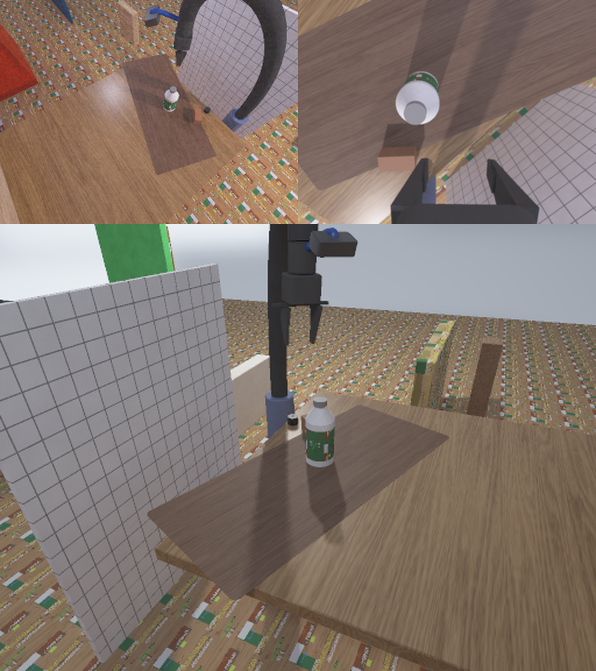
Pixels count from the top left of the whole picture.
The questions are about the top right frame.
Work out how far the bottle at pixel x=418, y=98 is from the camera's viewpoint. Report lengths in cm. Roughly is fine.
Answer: 32cm.
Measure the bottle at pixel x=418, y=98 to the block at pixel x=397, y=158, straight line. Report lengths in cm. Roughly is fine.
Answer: 18cm.
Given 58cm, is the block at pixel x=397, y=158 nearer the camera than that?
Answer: Yep.
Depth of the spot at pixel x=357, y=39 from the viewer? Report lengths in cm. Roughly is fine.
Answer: 42cm.
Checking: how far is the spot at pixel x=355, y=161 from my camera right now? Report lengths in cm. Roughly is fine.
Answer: 50cm.
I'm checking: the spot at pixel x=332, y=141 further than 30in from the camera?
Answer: Nope.
